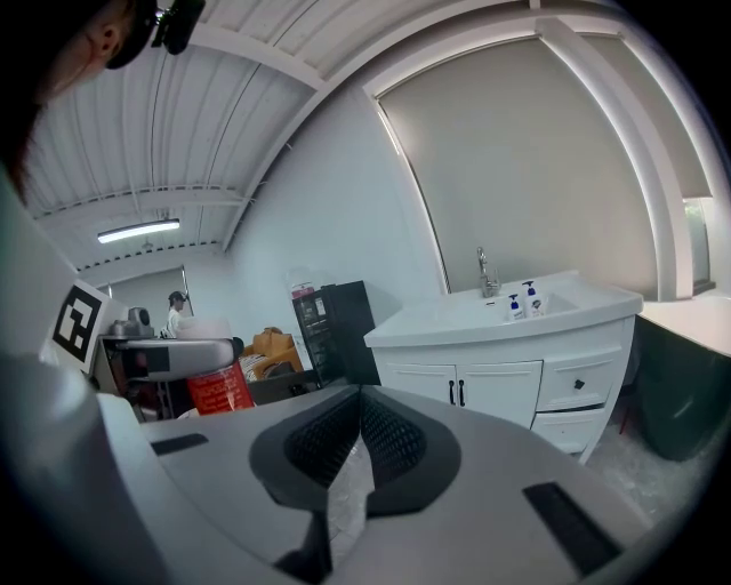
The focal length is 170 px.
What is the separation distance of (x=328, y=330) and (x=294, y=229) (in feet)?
4.015

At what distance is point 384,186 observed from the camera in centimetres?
103.8

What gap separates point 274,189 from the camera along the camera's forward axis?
1.778 metres

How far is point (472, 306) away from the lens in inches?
29.88

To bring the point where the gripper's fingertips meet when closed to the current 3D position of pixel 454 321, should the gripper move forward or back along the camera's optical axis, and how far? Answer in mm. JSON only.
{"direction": "forward", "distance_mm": 496}

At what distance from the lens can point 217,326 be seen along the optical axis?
13.7 centimetres

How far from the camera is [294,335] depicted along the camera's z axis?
58.26 inches

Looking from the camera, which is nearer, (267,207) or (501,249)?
(501,249)

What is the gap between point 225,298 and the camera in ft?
9.945

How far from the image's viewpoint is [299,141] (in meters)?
1.393

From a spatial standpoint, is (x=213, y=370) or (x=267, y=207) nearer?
(x=213, y=370)

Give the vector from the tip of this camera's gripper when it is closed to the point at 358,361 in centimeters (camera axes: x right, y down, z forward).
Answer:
(-3.2, 38.3, 99.6)

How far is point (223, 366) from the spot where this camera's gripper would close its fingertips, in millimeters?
110

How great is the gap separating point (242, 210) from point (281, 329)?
77.44 inches

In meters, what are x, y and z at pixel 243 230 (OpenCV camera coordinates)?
(-2.077, -1.140, 2.527)

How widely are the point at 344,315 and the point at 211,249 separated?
3804mm

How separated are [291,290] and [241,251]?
7.384 ft

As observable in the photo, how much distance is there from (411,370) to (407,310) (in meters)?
0.437

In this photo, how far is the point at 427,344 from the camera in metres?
0.574

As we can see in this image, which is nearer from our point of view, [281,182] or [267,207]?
[281,182]

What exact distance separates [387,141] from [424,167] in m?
0.308

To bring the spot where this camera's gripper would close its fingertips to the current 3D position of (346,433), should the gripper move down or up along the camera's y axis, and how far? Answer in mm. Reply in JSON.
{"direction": "down", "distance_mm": 32}

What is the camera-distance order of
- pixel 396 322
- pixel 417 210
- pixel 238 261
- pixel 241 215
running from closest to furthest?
1. pixel 396 322
2. pixel 417 210
3. pixel 241 215
4. pixel 238 261

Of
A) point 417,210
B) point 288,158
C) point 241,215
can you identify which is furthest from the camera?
point 241,215

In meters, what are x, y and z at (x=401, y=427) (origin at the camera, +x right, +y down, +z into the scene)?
(0.019, 0.067, 0.074)

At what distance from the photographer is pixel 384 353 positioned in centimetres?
71.2

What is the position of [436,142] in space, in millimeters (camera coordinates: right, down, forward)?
(497, -1051, 893)
